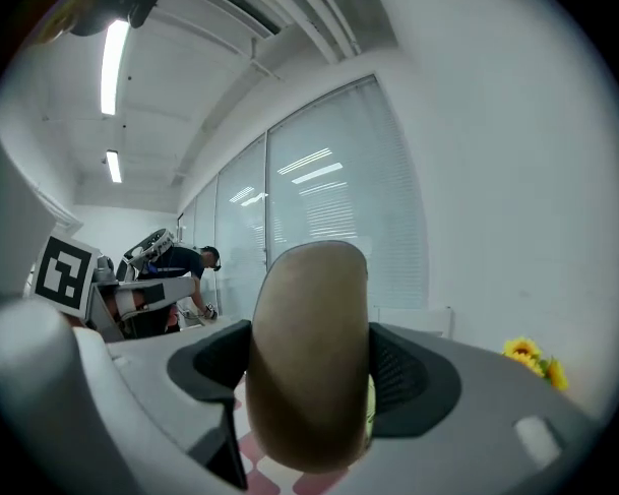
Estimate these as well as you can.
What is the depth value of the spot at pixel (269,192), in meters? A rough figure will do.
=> 1.24
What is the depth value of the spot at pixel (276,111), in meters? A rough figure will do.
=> 1.24
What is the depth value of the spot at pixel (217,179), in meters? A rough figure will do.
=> 1.89
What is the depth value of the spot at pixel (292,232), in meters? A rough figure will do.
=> 1.09
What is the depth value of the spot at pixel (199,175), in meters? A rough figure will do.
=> 2.40
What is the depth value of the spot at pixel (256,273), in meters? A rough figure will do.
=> 1.30
